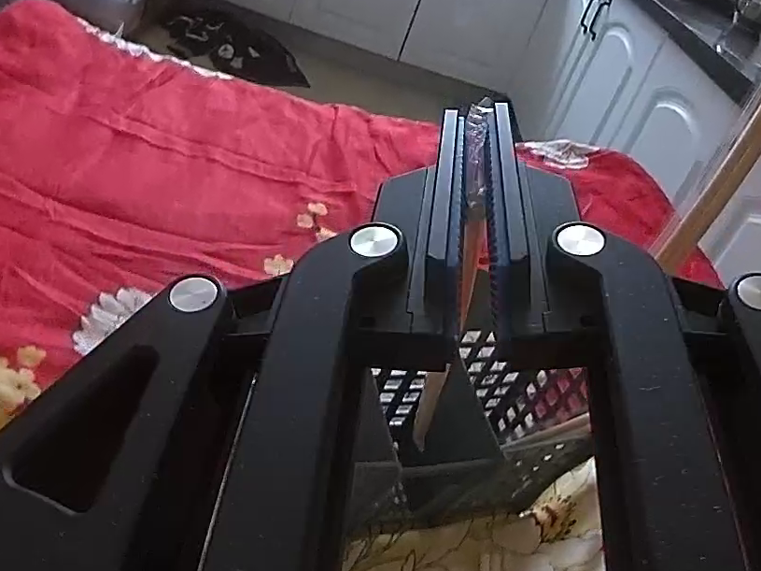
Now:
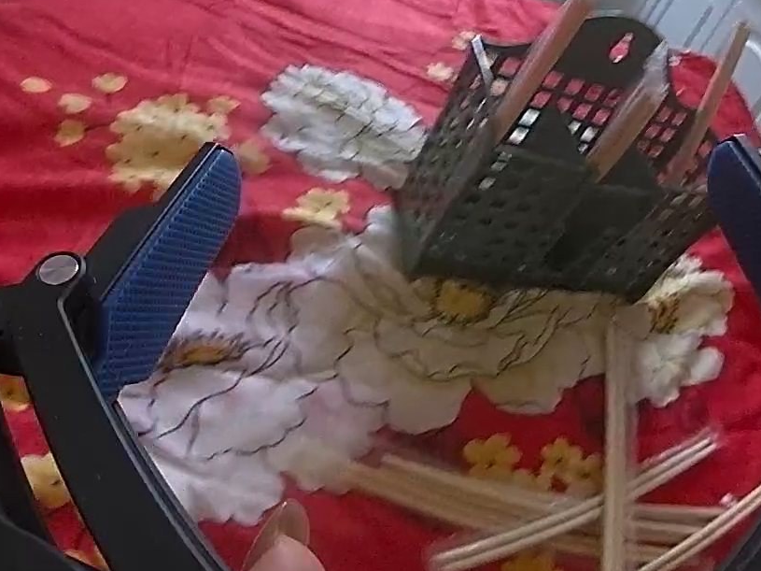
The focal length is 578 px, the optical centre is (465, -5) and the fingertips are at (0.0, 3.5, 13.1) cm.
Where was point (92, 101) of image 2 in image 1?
out of view
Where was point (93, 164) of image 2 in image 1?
out of view
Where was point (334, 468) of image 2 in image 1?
out of view
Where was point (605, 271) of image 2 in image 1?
[469, 504]
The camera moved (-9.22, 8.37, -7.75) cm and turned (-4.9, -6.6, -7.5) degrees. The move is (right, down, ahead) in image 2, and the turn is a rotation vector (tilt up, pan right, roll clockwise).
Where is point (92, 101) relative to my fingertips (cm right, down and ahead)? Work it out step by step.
Match in image 1: out of view, so can't triangulate
Depth ≈ 26.9 cm
Right of the camera ≈ -20.8 cm
Down from the camera ≈ 5.9 cm
Offset = (right, down, depth) - fingertips = (-20.8, 5.9, 26.9) - (0.0, 3.5, 13.1) = (-20.8, 2.4, 13.8) cm
Between the fingers? no
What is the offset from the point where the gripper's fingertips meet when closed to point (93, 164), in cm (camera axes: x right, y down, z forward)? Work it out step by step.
Match in image 1: out of view, so can't triangulate
Depth ≈ 24.1 cm
Right of the camera ≈ -19.0 cm
Down from the camera ≈ 8.6 cm
Offset = (right, down, depth) - fingertips = (-19.0, 8.6, 24.1) - (0.0, 3.5, 13.1) = (-19.0, 5.1, 11.0) cm
Between the fingers? no
